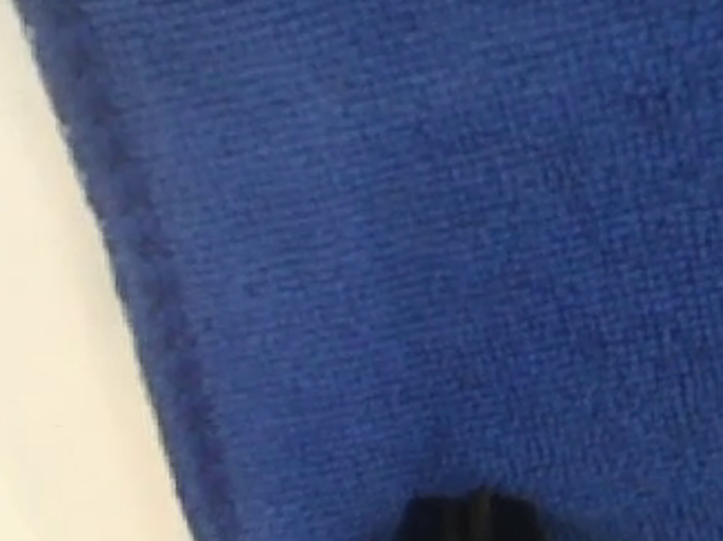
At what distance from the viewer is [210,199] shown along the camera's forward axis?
11.2 cm

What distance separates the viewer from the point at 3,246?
124 millimetres

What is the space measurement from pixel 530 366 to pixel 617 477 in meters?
0.015

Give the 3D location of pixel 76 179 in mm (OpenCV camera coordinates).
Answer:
(-30, -10, 120)

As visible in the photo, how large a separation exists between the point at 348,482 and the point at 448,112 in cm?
4.1

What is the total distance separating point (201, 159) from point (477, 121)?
2.8cm

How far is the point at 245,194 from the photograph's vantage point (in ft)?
0.364

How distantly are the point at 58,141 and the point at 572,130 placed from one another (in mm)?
54

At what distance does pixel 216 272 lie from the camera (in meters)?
0.115

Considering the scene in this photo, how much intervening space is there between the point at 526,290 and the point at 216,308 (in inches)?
1.28

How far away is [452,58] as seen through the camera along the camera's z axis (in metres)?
0.103

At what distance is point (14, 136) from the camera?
0.120m

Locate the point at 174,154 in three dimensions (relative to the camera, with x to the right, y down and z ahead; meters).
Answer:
(-0.019, -0.012, 0.112)

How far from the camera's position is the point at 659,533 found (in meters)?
0.112

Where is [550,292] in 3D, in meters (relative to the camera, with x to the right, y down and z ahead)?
(0.019, 0.002, 0.107)

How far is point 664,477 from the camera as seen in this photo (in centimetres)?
11.0

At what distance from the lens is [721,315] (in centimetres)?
10.4
